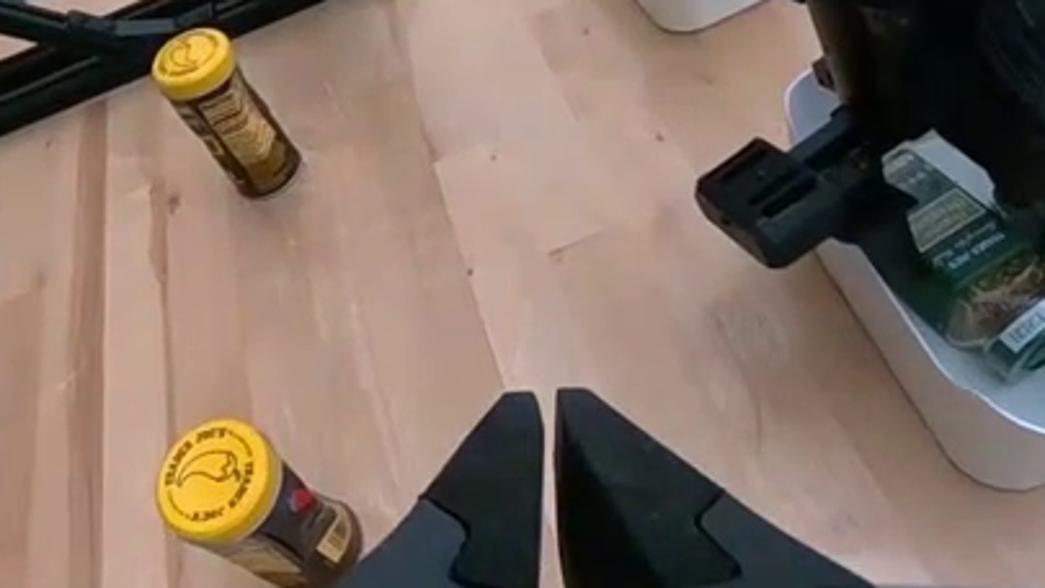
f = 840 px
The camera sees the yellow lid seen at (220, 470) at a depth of 32.8 cm.
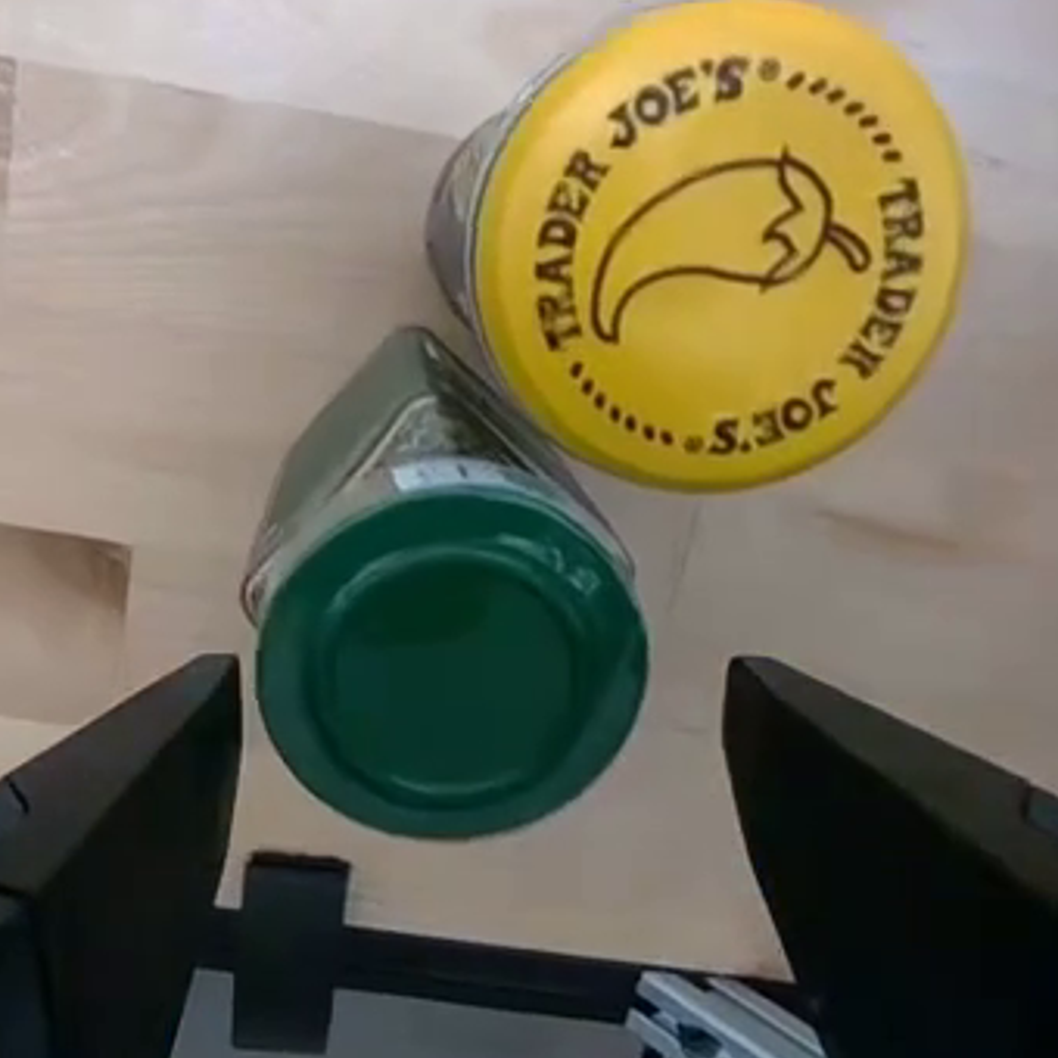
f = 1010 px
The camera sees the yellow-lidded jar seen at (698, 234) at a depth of 9.6 cm.
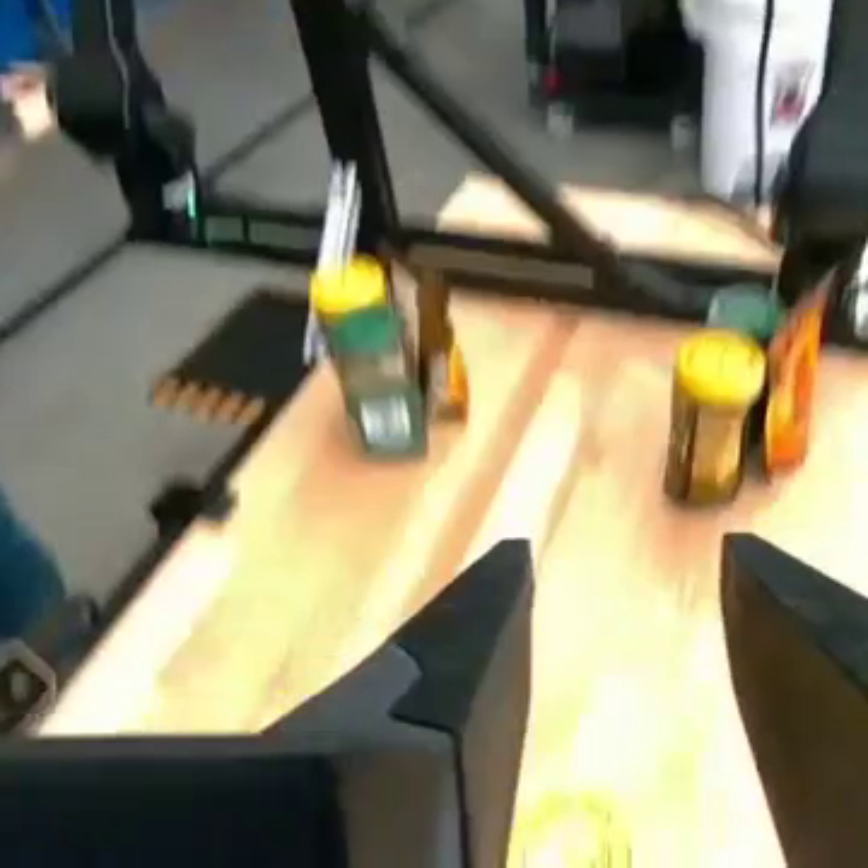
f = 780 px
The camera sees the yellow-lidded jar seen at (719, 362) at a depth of 42.7 cm.
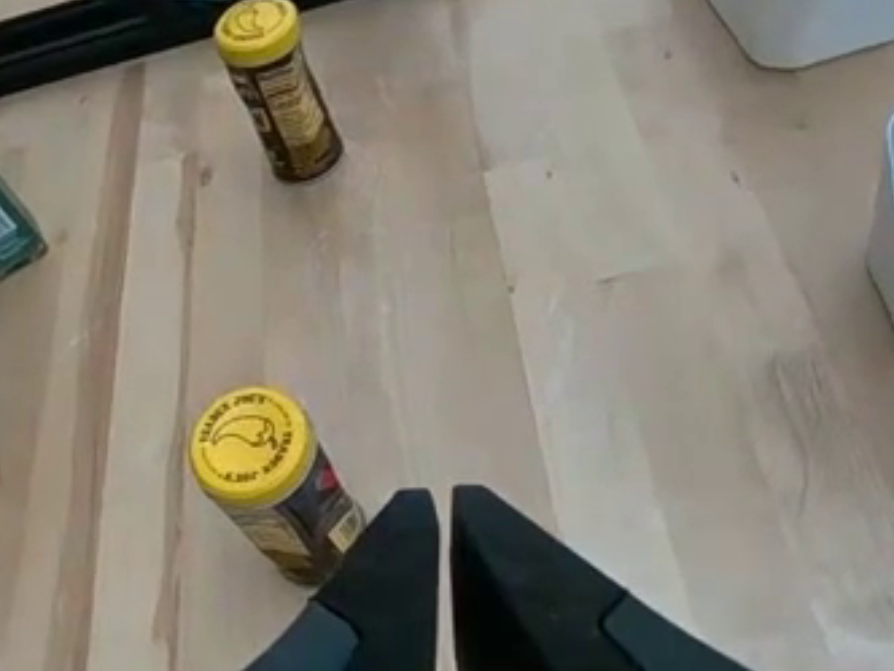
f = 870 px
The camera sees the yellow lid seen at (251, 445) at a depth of 33.9 cm.
